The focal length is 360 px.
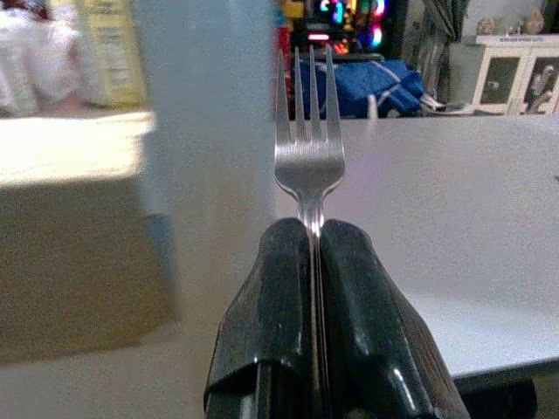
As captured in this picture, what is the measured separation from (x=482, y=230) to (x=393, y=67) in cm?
73.2

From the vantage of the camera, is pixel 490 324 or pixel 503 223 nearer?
pixel 490 324

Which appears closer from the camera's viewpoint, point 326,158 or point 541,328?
point 326,158

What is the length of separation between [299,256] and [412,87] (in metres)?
1.039

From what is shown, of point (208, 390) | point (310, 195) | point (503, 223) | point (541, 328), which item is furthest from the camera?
point (503, 223)

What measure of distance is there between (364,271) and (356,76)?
911 mm

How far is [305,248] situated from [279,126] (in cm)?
7.2

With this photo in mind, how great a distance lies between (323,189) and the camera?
12.0 cm

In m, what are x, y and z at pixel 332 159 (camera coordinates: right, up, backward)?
(0.018, 0.018, -0.127)

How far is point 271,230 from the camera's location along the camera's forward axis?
0.090 metres

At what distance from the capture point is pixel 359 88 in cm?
88.4

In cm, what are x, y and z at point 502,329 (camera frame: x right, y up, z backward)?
(15.2, -8.4, -24.3)

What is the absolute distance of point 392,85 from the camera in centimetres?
92.7

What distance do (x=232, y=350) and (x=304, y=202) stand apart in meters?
0.064

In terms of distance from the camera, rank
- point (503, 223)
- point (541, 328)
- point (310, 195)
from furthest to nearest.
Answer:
point (503, 223) → point (541, 328) → point (310, 195)

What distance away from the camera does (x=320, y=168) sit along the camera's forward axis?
126 millimetres

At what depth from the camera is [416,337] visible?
6.1 cm

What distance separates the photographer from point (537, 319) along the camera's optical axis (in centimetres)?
25.4

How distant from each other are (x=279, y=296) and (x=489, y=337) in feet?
0.765

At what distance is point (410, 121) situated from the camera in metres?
0.871

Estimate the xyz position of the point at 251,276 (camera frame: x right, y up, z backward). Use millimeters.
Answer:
(-6, -14, -73)

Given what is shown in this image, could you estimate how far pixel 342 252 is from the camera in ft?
0.249
